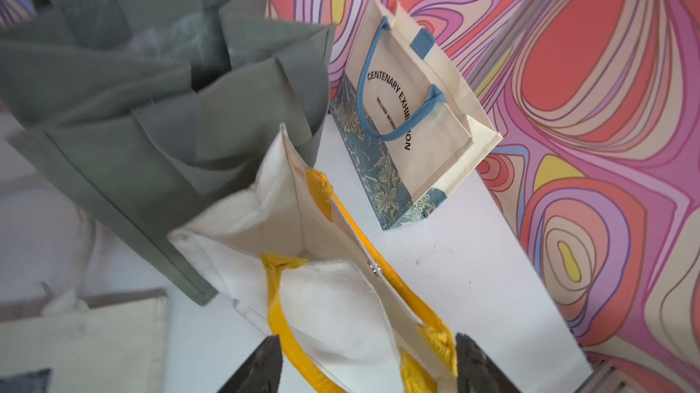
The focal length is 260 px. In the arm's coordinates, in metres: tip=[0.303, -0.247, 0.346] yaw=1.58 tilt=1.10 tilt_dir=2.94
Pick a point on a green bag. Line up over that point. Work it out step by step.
Green bag: at (152, 81)
Where the gripper would land: (276, 379)
Gap right in the image: about -0.137 m
Gap up in the image: about 0.152 m
Image right, in the arm's axes = (cos(yaw), sin(yaw)) = (cos(1.58), sin(1.58)) = (-0.009, 1.000)
Image up, in the arm's axes = (-sin(yaw), cos(yaw)) = (-1.000, -0.009)
Move = gap right * image right + gap up * image up = -0.137 * (-0.009, 1.000) + 0.152 * (-1.000, -0.009) = (-0.151, -0.138) m
Target = tip + move = (0.303, -0.247) + (-0.151, -0.138) = (0.152, -0.385) m
Length of the move = sqrt((-0.151)^2 + (-0.138)^2) = 0.205 m
Lined up to begin with (within 0.02 m)? 0.205 >= 0.02, so no
